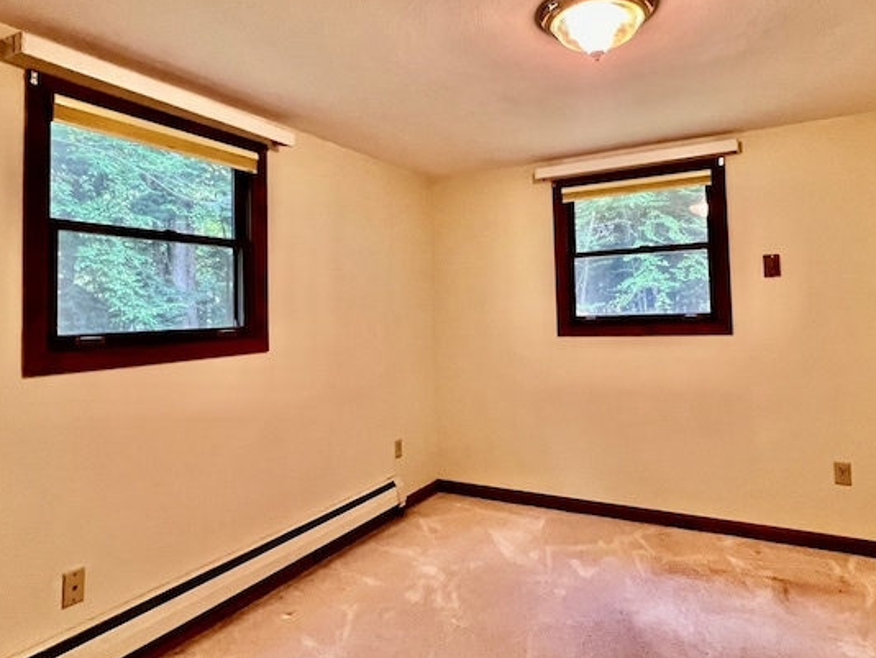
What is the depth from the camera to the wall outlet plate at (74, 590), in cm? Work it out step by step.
Edge pixels: (74, 569), (72, 606)
True span across the line of sight ~ 13.0 cm
Span in pixels = sqrt((74 - 72)**2 + (606 - 569)**2) = 37 px
Focal length ~ 540 px
Distance = focal length * true span / span in pixels = 540 * 13.0 / 37 = 189.7 cm
